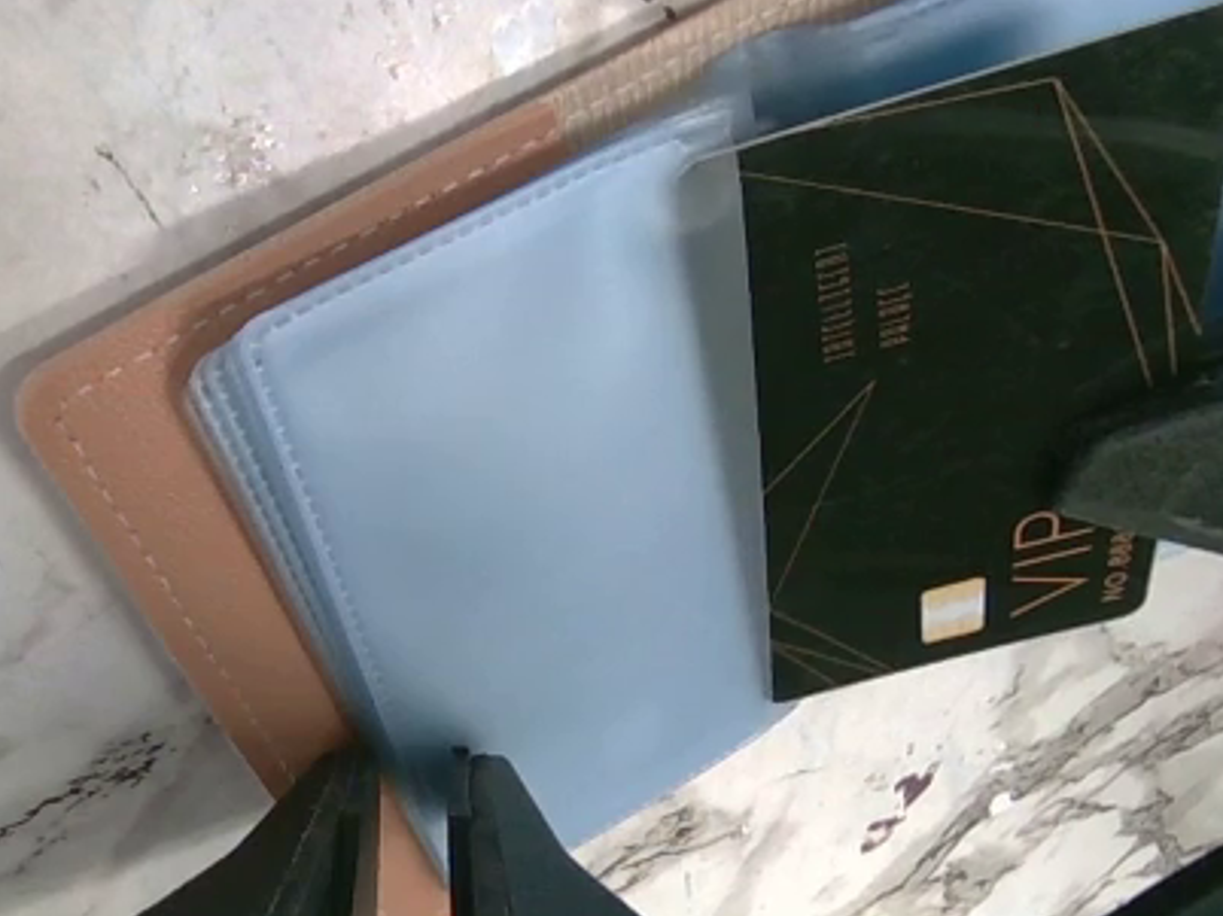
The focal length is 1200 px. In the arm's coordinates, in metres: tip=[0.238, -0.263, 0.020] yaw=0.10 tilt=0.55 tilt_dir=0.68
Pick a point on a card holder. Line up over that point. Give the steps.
Card holder: at (488, 445)
Spot straight below the gripper: (412, 780)
Gap right in the image: about 0.009 m
Gap up in the image: about 0.044 m
Image right, in the arm's axes = (cos(yaw), sin(yaw)) = (cos(0.10), sin(0.10)) = (0.995, 0.100)
Image up, in the arm's axes = (-sin(yaw), cos(yaw)) = (-0.100, 0.995)
Move = gap right * image right + gap up * image up = 0.009 * (0.995, 0.100) + 0.044 * (-0.100, 0.995) = (0.005, 0.045) m
Target = tip + move = (0.238, -0.263) + (0.005, 0.045) = (0.243, -0.218) m
Distance to move = sqrt(0.005^2 + 0.045^2) = 0.045 m
Lined up before the move (within 0.02 m)? 0.045 >= 0.02, so no
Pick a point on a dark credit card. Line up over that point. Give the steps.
Dark credit card: at (981, 251)
Spot straight below the gripper: (412, 780)
Gap right in the image: about 0.060 m
Gap up in the image: about 0.061 m
Image right, in the arm's axes = (cos(yaw), sin(yaw)) = (cos(0.10), sin(0.10)) = (0.995, 0.100)
Image up, in the arm's axes = (-sin(yaw), cos(yaw)) = (-0.100, 0.995)
Move = gap right * image right + gap up * image up = 0.060 * (0.995, 0.100) + 0.061 * (-0.100, 0.995) = (0.054, 0.067) m
Target = tip + move = (0.238, -0.263) + (0.054, 0.067) = (0.292, -0.196) m
Distance to move = sqrt(0.054^2 + 0.067^2) = 0.086 m
Lined up before the move (within 0.02 m)? 0.086 >= 0.02, so no
